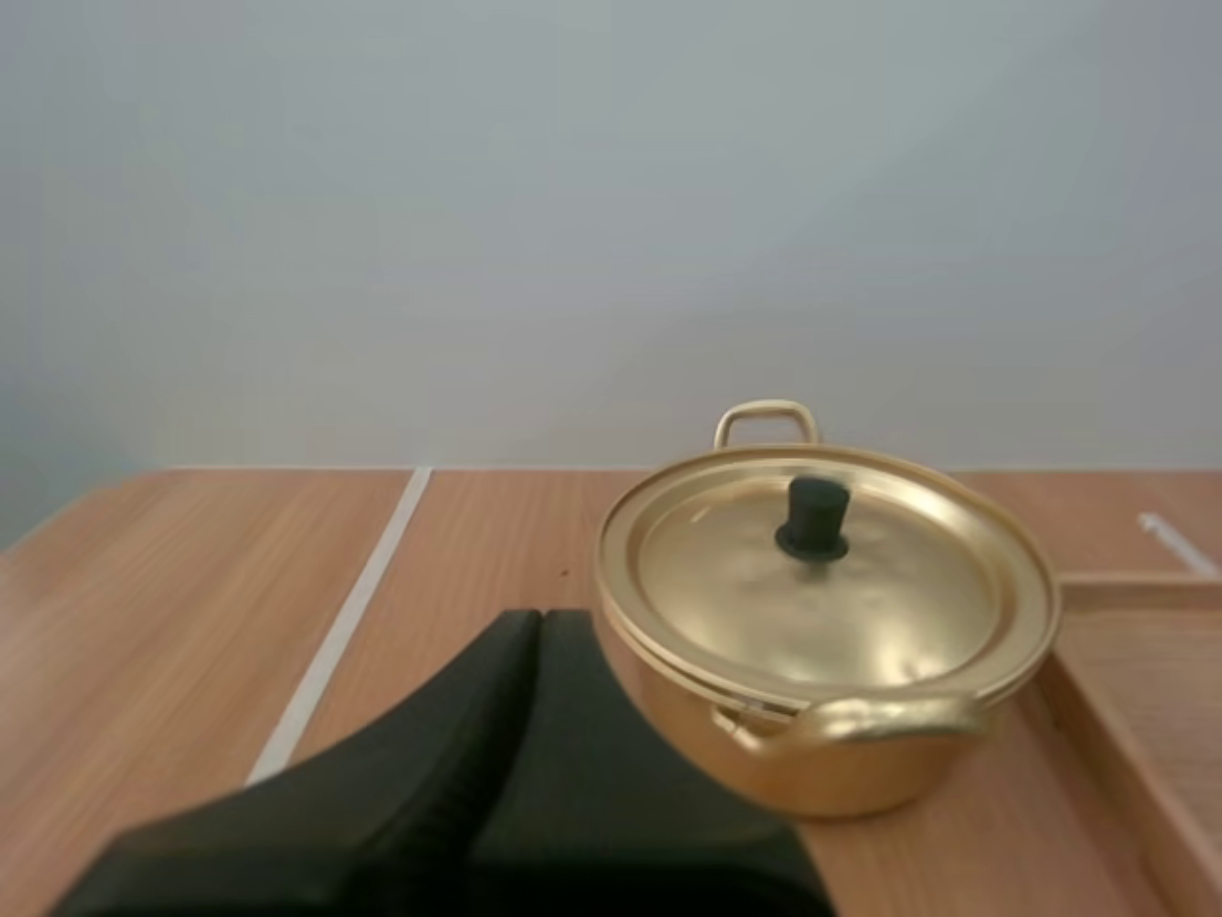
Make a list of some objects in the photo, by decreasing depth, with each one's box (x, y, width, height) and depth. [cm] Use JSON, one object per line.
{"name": "wooden tray", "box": [1039, 575, 183, 342], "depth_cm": 31.2}
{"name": "gold metal pot", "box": [596, 401, 464, 415], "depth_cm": 24.7}

